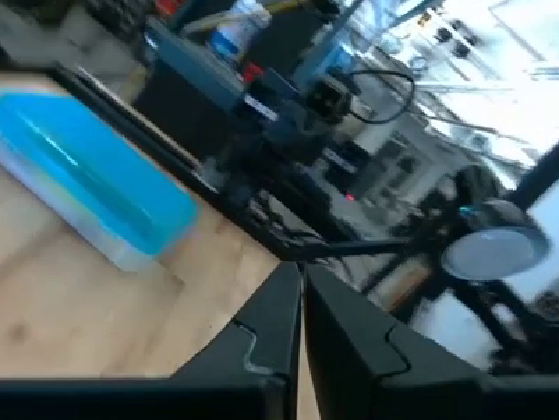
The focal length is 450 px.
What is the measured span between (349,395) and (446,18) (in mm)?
4687

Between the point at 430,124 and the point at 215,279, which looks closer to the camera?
the point at 215,279

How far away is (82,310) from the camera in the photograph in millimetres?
324

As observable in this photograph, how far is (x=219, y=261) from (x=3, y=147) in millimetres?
266

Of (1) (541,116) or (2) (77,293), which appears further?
(1) (541,116)

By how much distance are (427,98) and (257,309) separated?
15.308 ft

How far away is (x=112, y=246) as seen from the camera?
1.266 feet

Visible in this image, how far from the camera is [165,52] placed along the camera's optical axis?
111.0cm

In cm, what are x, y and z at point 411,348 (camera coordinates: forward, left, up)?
(6.6, -1.9, -2.0)

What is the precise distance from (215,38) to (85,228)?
3.668 ft

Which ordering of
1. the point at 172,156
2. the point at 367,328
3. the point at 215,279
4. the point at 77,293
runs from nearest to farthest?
the point at 367,328 < the point at 77,293 < the point at 215,279 < the point at 172,156

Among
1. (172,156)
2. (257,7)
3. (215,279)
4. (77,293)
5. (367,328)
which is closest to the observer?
(367,328)

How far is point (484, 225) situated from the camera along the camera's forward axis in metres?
0.614

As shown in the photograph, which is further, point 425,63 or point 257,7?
point 425,63

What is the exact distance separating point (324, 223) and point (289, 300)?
959 millimetres

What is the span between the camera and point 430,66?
430.1cm

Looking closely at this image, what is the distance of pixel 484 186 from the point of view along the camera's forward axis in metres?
0.673

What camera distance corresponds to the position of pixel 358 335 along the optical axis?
7.0 cm

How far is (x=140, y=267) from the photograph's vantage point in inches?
15.66

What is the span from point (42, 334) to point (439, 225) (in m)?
0.576

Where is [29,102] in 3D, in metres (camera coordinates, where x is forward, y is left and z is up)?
(0.421, 0.241, 0.103)

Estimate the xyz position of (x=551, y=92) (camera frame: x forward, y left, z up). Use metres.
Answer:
(4.073, -2.415, 1.043)

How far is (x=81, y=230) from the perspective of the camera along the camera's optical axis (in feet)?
1.258
